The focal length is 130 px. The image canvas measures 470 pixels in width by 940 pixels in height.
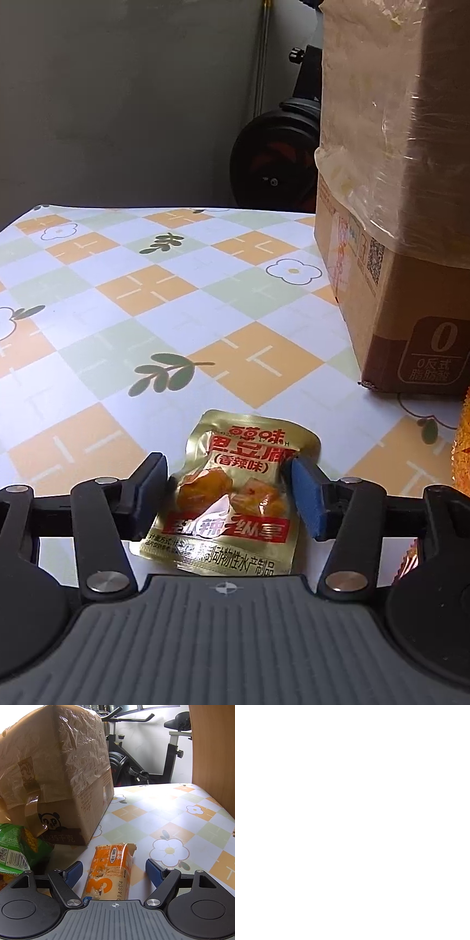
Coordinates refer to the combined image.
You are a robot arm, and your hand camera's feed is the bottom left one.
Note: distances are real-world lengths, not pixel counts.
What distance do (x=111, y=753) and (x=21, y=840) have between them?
1182 mm

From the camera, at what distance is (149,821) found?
9.86 inches

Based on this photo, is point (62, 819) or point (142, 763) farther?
point (142, 763)

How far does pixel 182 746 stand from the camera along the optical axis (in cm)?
88.3

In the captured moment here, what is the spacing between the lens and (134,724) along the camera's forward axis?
108.8 centimetres

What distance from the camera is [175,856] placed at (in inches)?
6.69

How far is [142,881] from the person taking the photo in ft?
0.481

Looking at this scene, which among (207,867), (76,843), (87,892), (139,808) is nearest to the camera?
(87,892)

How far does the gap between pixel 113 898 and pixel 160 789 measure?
0.363 m

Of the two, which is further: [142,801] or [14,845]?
[142,801]

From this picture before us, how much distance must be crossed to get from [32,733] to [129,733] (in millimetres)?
1365

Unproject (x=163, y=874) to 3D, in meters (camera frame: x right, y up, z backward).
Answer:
(0.036, -0.039, -0.094)

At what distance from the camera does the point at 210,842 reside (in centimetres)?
17.8

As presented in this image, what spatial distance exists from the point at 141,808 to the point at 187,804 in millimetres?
115

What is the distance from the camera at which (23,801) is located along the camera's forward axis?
0.590 ft

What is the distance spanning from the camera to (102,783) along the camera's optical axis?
0.276m

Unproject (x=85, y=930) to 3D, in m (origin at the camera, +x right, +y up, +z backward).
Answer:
(-0.012, -0.040, -0.038)
